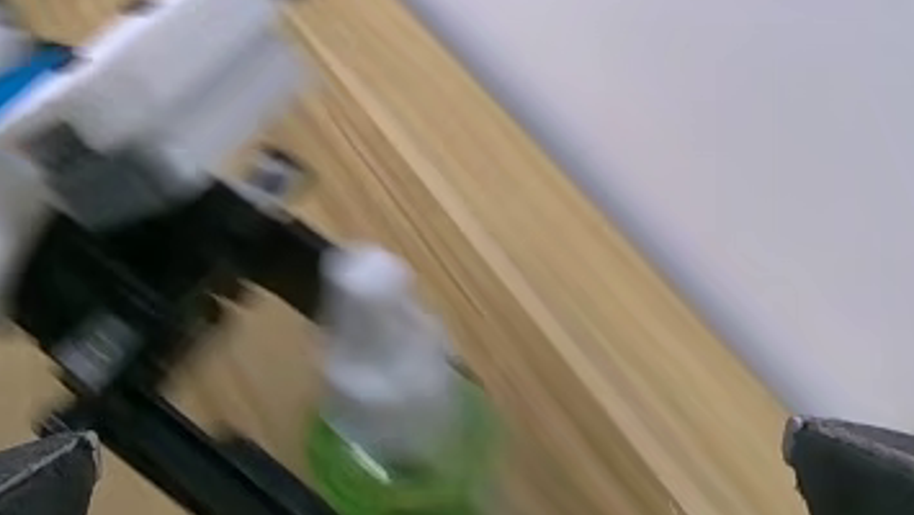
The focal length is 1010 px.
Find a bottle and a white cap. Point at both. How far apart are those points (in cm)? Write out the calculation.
Bottle: pixel (402, 433), depth: about 24.5 cm
White cap: pixel (392, 379), depth: about 23.3 cm
Offset across the image: about 1.4 cm
Depth offset = 24.5 - 23.3 = 1.2 cm
Distance = sqrt(offset across the image^2 + depth offset^2) = sqrt(1.4^2 + 1.2^2) = 1.8 cm
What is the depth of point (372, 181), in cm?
43.0
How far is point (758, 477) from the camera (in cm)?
33.0
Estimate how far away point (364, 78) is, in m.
0.478
